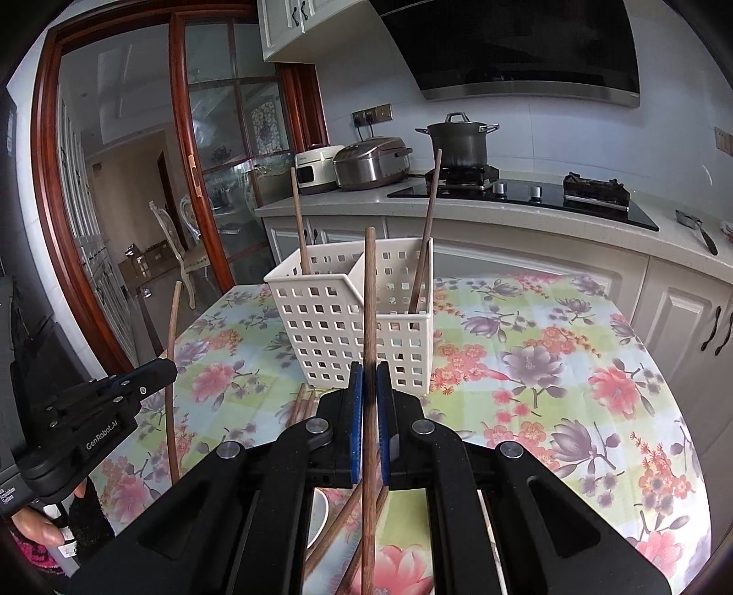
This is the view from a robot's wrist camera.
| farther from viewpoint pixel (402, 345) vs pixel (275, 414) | pixel (275, 414) |
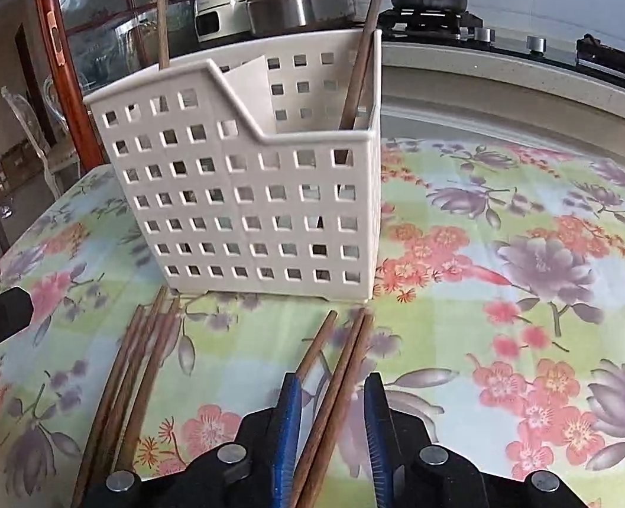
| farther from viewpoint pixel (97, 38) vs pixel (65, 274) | pixel (97, 38) |
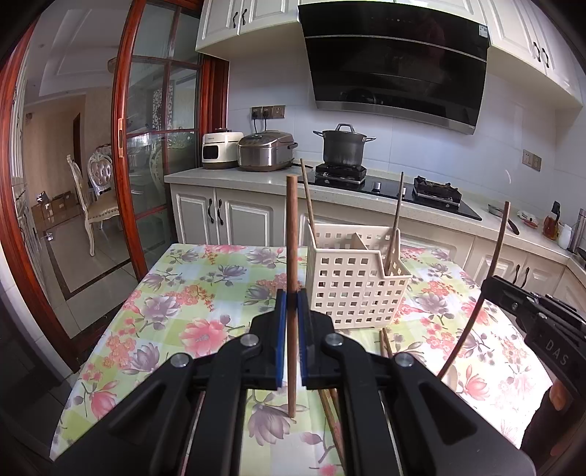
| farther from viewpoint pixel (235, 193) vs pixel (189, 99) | pixel (189, 99) |
